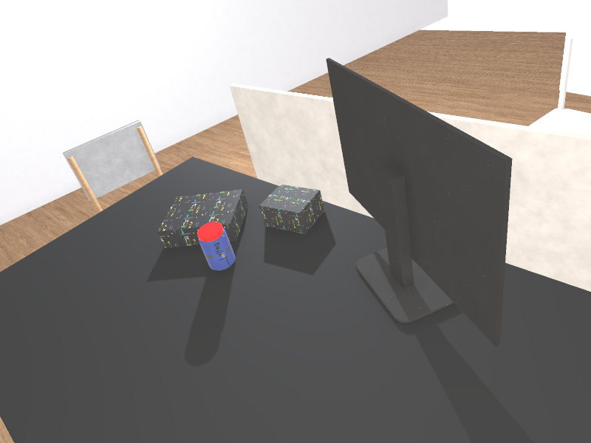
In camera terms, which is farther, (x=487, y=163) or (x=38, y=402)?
(x=38, y=402)

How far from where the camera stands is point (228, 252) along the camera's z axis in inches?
44.94

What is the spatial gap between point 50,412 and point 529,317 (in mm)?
938

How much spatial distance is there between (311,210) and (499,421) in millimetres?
658

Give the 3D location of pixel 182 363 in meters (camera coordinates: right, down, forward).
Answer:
(-0.231, 0.289, 0.946)

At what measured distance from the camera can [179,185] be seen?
1571 millimetres

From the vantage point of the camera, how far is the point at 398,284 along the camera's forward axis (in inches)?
38.58

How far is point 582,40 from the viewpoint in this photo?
7.121ft

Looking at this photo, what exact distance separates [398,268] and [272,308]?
0.286 meters

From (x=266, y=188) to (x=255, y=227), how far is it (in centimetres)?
19.7

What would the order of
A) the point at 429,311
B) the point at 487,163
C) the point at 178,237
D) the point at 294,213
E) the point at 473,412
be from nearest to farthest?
the point at 487,163 → the point at 473,412 → the point at 429,311 → the point at 294,213 → the point at 178,237

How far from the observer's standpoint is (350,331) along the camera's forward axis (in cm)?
92.1

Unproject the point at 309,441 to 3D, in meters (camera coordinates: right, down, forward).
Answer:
(0.023, 0.358, 0.758)

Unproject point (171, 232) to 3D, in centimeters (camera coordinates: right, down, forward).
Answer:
(-33.4, 3.1, 125.3)

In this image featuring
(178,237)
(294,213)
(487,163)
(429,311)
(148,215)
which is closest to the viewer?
(487,163)

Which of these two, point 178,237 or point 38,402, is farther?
point 178,237

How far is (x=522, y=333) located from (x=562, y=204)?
1.393 feet

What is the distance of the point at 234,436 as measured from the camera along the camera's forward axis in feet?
2.599

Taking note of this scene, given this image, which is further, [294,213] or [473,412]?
[294,213]

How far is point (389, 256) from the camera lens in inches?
38.38

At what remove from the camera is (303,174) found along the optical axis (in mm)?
1766

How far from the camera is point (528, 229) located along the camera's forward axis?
1.206 metres

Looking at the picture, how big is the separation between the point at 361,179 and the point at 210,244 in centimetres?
38.6
